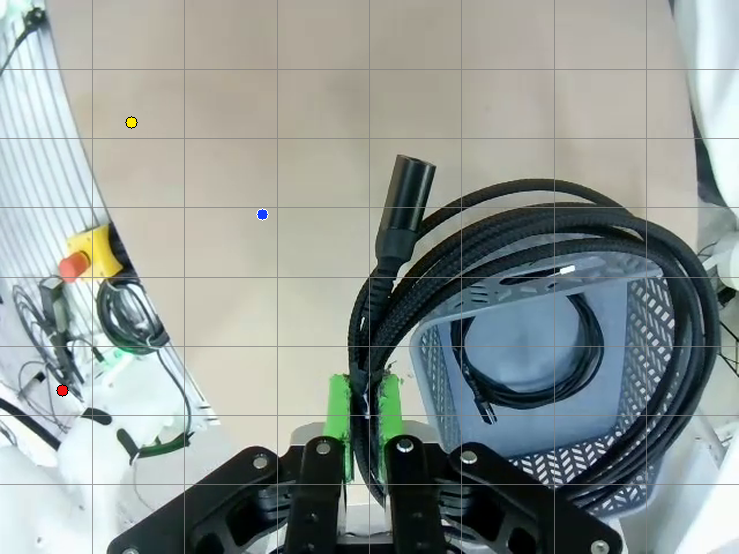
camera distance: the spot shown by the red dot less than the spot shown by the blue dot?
No
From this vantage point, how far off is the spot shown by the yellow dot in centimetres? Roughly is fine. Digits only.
34
